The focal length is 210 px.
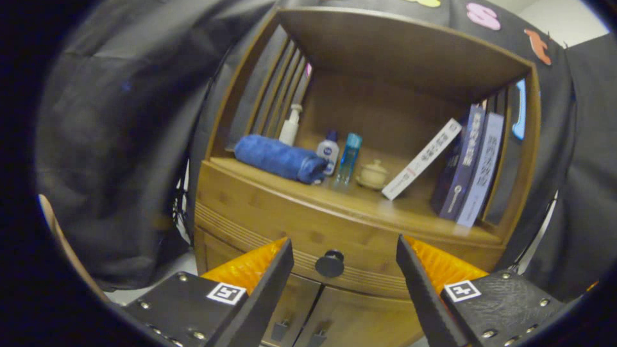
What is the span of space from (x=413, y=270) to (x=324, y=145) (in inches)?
18.82

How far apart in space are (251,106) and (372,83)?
1.394 feet

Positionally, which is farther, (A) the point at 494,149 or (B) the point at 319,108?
(B) the point at 319,108

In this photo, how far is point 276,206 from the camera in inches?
11.87

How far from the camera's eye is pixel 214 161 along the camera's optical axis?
0.351 meters

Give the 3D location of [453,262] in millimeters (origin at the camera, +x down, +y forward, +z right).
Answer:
(61, 89, 79)

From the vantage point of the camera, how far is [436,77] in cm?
39.6

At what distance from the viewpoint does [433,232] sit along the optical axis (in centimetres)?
25.0

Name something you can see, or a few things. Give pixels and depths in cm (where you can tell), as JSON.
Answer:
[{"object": "cabinet", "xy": [342, 229], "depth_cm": 27.8}, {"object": "towel", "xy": [281, 157], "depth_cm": 36.9}, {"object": "knob", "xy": [329, 263], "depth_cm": 24.9}, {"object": "bench", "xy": [381, 207]}, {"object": "books", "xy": [469, 168], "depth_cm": 30.8}, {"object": "small jar", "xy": [372, 174], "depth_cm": 49.1}]

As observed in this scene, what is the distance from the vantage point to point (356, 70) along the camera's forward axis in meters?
0.530

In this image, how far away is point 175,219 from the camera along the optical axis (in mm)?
778

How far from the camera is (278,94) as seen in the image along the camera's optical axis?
19.71 inches

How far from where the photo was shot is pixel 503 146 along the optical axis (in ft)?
0.899

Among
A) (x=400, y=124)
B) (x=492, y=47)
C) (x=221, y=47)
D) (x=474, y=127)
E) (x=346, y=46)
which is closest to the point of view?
(x=492, y=47)

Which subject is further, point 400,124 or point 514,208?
point 400,124

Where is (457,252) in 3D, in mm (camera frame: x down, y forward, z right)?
(139, 229, 209)

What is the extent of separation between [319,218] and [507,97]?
47.5 centimetres

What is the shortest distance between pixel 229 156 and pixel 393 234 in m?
0.335
